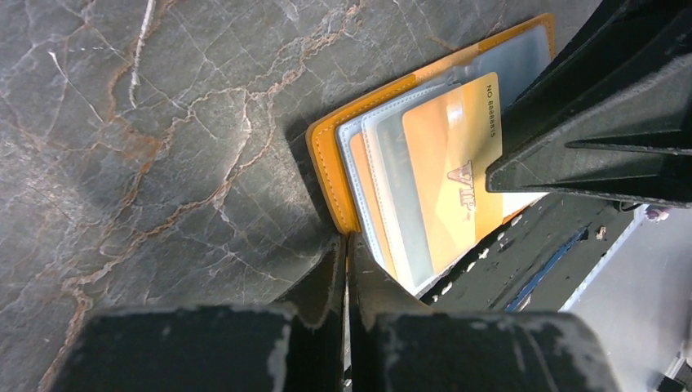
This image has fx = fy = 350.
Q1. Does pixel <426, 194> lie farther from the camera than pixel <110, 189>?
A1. Yes

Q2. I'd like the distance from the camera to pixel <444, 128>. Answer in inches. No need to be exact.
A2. It's about 6 inches away.

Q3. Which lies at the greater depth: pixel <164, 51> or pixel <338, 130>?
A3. My answer is pixel <338, 130>.

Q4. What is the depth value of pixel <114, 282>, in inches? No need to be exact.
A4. It's roughly 4 inches from the lens.

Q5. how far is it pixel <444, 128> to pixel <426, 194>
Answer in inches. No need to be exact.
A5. Looks like 1 inch.

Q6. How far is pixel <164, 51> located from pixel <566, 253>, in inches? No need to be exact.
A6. About 11 inches apart.

